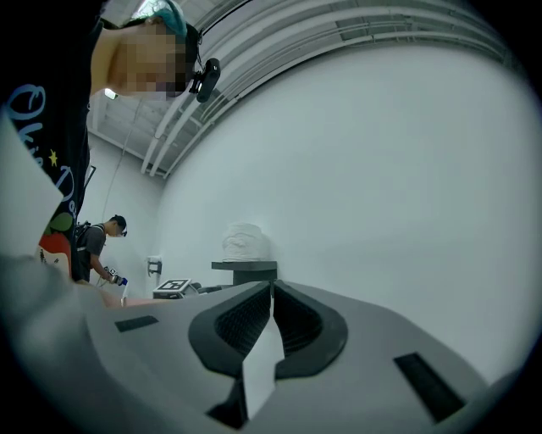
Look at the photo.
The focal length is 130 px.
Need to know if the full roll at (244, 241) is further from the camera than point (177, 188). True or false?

false

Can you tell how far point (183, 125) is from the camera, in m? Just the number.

1.085

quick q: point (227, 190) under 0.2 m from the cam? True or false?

false

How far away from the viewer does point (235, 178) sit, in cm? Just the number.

57.0

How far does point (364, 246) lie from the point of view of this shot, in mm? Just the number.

235

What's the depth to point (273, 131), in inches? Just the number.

21.1

